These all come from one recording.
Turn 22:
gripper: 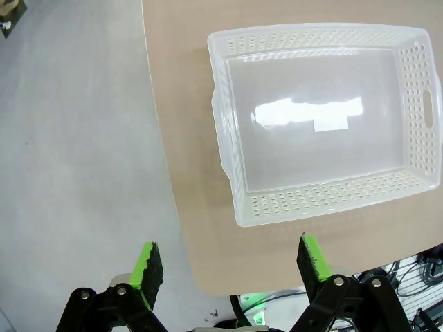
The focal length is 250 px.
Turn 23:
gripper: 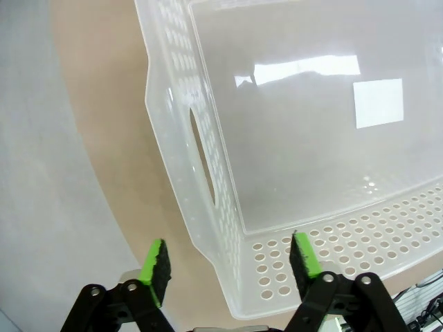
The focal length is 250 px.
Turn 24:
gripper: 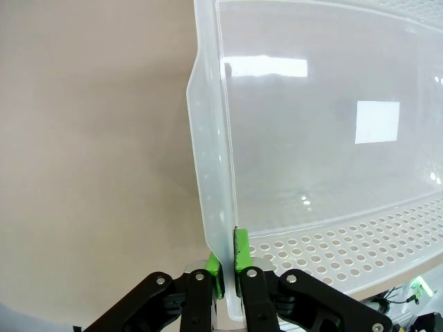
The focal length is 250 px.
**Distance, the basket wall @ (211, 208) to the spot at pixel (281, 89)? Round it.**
0.1 m

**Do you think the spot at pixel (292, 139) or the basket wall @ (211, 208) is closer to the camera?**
the basket wall @ (211, 208)

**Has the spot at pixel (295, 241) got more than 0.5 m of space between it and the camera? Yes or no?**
no

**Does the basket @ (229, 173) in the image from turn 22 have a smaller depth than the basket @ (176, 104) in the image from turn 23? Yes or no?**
no

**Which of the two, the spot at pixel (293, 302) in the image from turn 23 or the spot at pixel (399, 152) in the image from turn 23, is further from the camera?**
the spot at pixel (399, 152) in the image from turn 23

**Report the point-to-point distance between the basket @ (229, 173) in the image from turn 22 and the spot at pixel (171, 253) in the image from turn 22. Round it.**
1.2 m

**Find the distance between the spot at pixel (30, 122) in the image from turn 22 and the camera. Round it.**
1.2 m

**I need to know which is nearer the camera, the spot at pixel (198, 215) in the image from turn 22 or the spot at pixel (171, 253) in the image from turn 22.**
the spot at pixel (198, 215) in the image from turn 22

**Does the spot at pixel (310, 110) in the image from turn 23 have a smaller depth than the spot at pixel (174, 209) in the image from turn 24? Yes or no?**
yes

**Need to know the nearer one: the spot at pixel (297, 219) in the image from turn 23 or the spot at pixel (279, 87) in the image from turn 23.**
the spot at pixel (279, 87) in the image from turn 23

